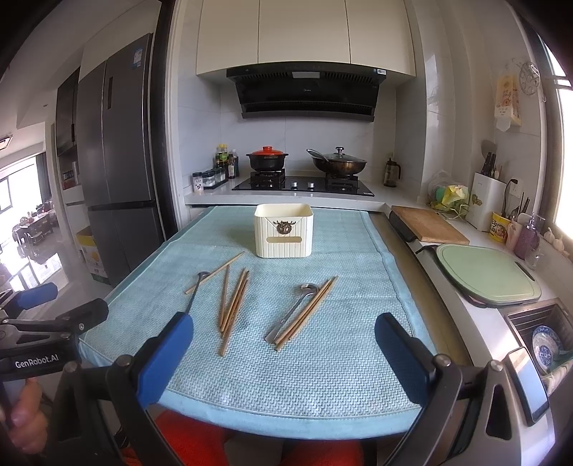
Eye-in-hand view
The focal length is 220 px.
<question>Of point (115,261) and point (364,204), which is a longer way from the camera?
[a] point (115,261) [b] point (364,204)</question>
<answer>a</answer>
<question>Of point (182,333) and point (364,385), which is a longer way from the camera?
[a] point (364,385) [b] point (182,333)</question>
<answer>a</answer>
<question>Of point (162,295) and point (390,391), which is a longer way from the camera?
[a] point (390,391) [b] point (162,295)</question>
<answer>b</answer>
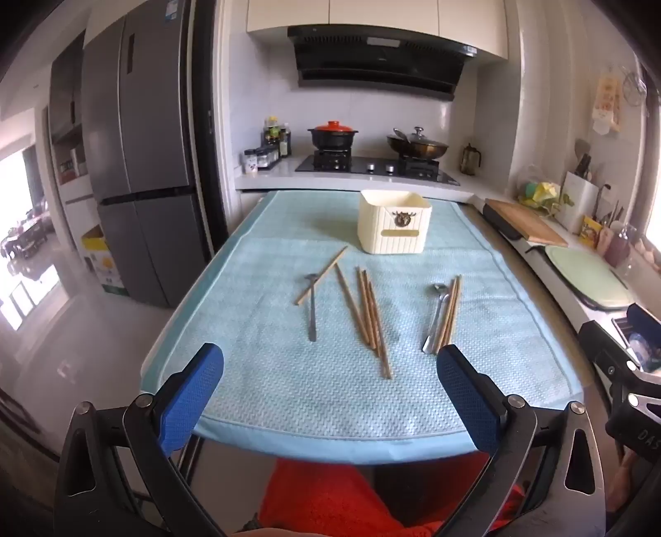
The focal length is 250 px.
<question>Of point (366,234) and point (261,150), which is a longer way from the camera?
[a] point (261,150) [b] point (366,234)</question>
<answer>a</answer>
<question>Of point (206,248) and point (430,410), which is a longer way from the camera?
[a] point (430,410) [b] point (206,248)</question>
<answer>b</answer>
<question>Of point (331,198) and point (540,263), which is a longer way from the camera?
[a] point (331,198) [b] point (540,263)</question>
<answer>a</answer>
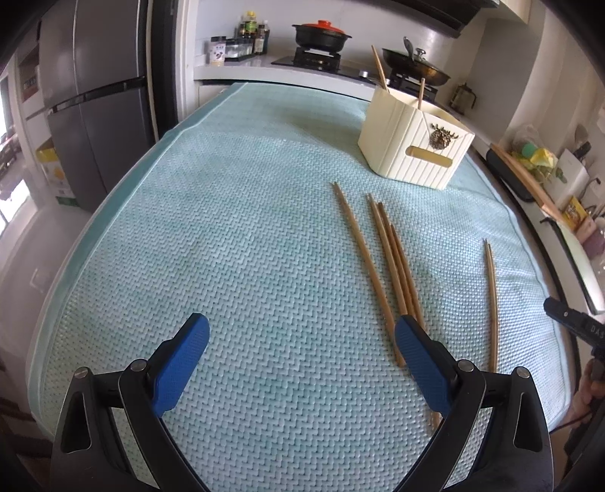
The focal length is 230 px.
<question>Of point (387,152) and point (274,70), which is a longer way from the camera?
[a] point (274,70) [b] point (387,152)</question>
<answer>a</answer>
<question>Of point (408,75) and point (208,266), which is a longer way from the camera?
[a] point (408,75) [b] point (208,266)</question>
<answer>a</answer>
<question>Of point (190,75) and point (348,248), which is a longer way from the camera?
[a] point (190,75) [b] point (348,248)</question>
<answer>a</answer>
